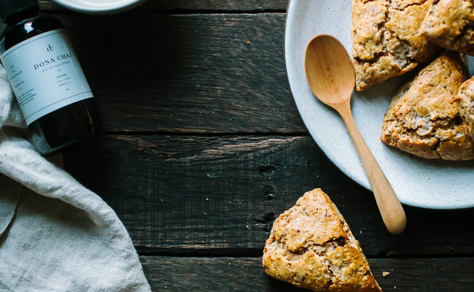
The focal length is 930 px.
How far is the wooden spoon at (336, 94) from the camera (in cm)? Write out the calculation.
Edge pixels: (321, 34), (391, 232)
Actual span across the line of sight: about 14.3 cm
Span in pixels = sqrt((391 - 321)^2 + (232 - 34)^2) = 210 px
Distance from the camera = focal length * actual span / span in pixels = 930 * 14.3 / 210 = 63.3 cm
